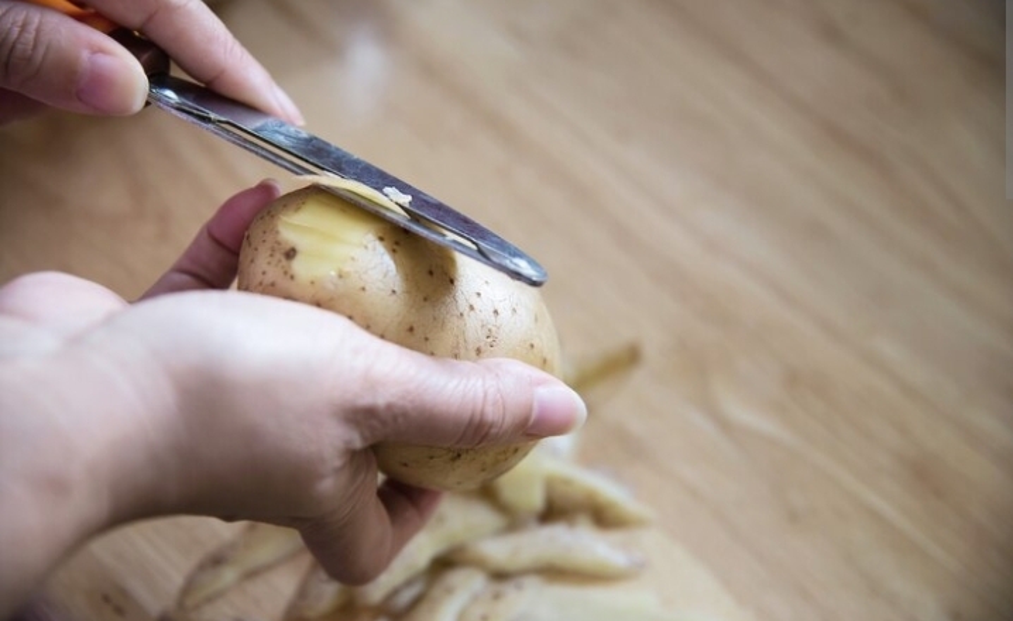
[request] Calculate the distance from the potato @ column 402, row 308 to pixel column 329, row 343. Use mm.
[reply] 30 mm
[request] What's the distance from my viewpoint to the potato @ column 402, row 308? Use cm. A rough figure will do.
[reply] 31 cm
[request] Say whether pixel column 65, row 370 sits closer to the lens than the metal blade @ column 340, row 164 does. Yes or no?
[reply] yes
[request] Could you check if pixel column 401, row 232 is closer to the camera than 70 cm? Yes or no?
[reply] yes
